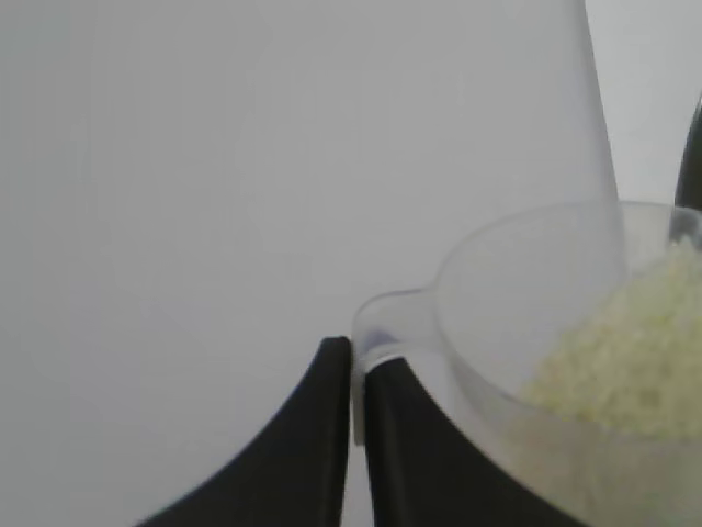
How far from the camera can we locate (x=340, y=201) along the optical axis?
42.9 centimetres

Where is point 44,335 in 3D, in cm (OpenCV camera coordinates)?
(-22.3, 6.1, 40.6)

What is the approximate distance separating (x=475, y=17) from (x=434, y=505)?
1.527 feet

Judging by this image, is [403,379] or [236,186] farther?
[236,186]

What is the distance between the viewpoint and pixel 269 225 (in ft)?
1.390

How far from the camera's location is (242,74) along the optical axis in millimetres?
410

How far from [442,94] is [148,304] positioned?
0.277 metres

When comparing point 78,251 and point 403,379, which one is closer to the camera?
point 403,379

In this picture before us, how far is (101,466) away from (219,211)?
0.203 metres

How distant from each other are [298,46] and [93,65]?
0.143m

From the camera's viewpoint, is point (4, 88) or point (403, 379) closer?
point (403, 379)

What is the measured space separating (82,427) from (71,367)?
4.5cm

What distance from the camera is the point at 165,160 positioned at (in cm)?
40.7

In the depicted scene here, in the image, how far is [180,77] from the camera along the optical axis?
0.402 m

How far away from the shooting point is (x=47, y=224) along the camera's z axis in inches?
15.74

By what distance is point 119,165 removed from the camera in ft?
1.322

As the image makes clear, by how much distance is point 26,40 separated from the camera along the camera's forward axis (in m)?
0.388

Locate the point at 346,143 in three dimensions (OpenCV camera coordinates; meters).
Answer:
(-0.009, -0.081, 0.432)

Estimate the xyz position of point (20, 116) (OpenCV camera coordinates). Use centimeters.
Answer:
(-23.2, -9.1, 39.2)

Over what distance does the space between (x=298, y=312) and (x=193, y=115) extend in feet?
0.526

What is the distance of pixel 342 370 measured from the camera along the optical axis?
0.103m
